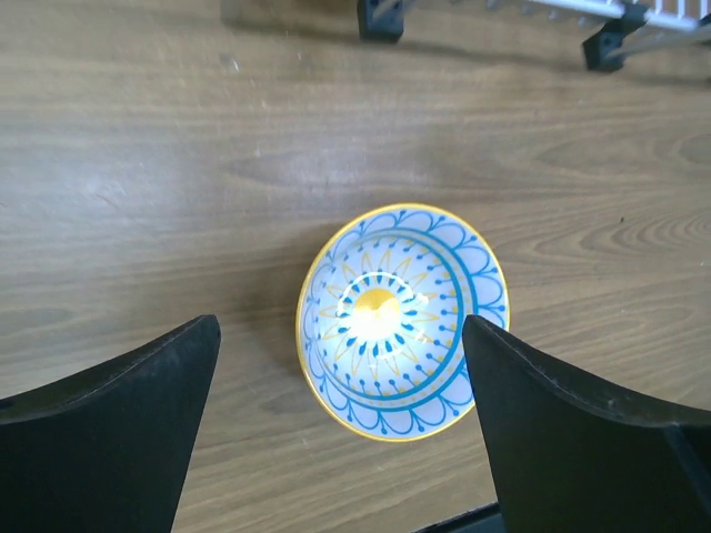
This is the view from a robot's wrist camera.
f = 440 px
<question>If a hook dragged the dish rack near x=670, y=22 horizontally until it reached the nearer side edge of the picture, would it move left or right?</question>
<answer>right</answer>
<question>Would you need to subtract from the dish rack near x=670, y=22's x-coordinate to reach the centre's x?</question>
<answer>yes</answer>
